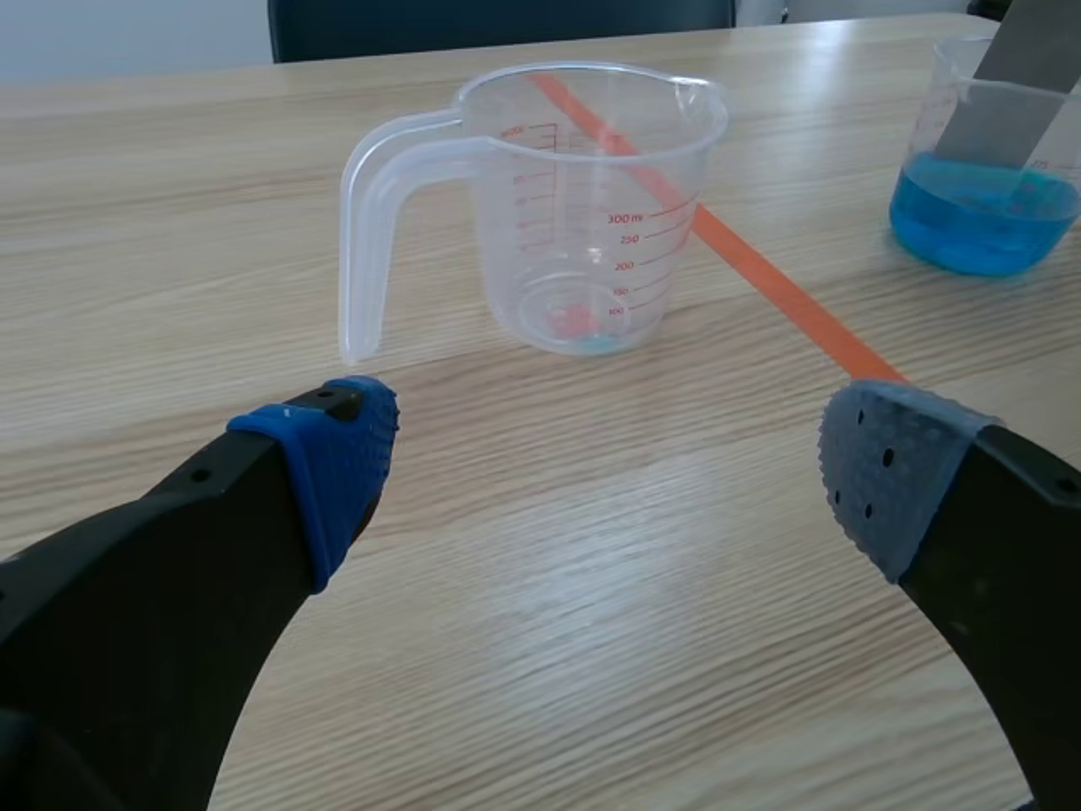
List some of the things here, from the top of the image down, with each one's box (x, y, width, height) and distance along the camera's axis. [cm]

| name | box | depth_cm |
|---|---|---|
| beaker with blue liquid | [890, 39, 191, 236] | 28.8 |
| clear plastic measuring cup | [340, 63, 388, 299] | 19.9 |
| orange tape strip | [532, 76, 373, 306] | 30.2 |

